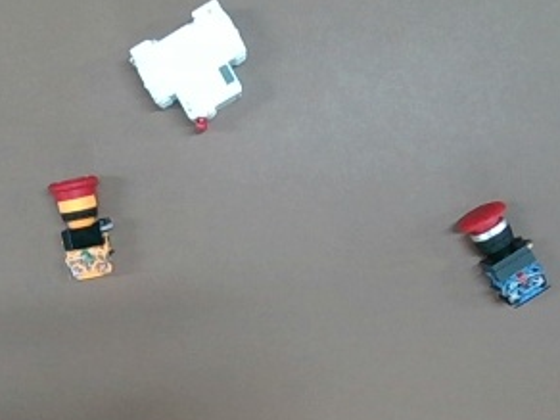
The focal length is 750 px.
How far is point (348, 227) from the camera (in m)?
0.589
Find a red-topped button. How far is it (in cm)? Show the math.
Pixel: (480, 221)
Edge pixels: (459, 231), (505, 207)
Apparent size = √((505 − 459)² + (231 − 207)²) = 52 px
Actual size ≈ 3.7 cm
Distance from the camera = focal length × actual size / apparent size = 750 × 3.7 / 52 = 53.4 cm
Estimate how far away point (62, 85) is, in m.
0.574
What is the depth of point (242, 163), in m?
0.582
